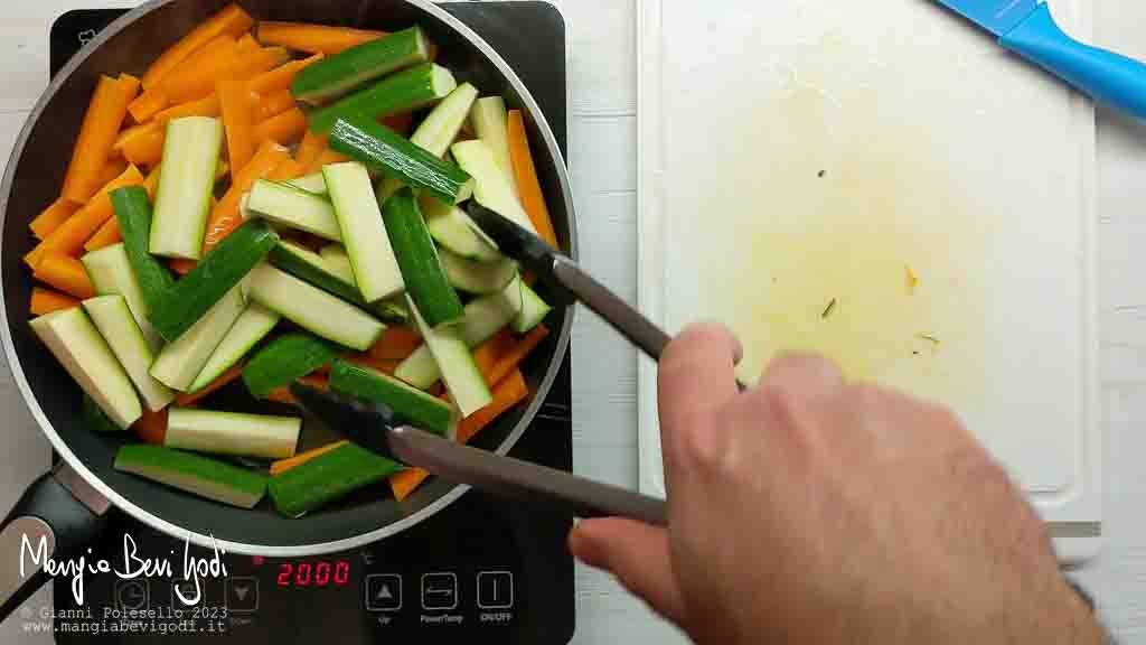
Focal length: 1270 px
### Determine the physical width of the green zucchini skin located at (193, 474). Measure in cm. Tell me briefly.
I'd put it at 2.0 centimetres.

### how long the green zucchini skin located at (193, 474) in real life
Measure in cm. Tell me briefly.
8.1 centimetres end to end.

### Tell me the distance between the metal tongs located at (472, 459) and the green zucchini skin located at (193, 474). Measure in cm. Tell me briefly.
That's roughly 21.3 centimetres.

